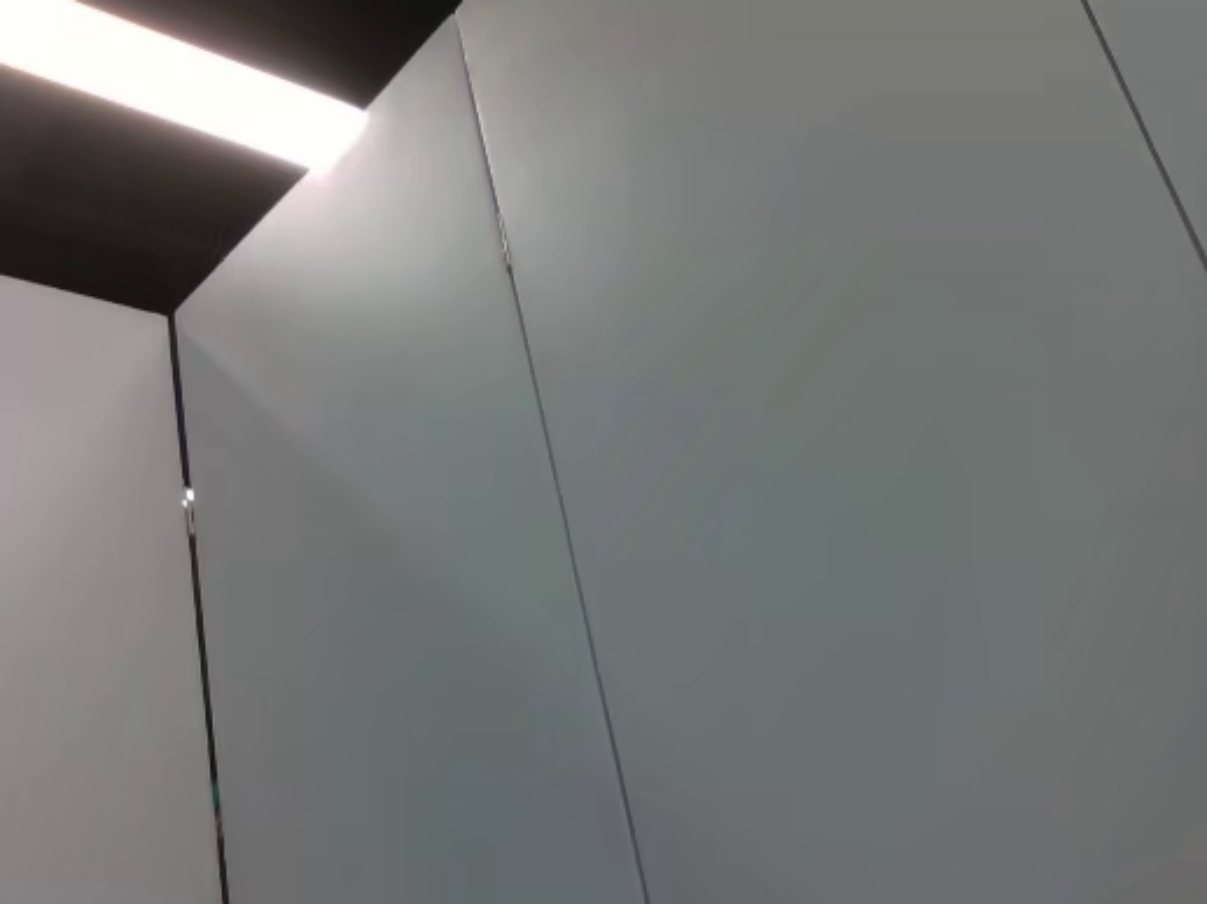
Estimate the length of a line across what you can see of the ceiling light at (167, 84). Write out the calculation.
Actual span ≈ 12.3 cm
Edge pixels: (156, 115), (184, 43)
Apparent span = √((184 - 156)² + (115 - 43)²) = 77 px
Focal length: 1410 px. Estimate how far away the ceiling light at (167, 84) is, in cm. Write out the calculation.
Depth = focal length × actual span / apparent span = 1410 × 12.3 / 77 = 225.2 cm
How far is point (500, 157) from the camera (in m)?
0.940
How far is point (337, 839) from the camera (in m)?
0.948
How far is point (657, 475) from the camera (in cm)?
79.2
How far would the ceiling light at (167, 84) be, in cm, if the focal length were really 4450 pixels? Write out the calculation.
Depth = focal length × actual span / apparent span = 4450 × 12.3 / 77 = 710.8 cm
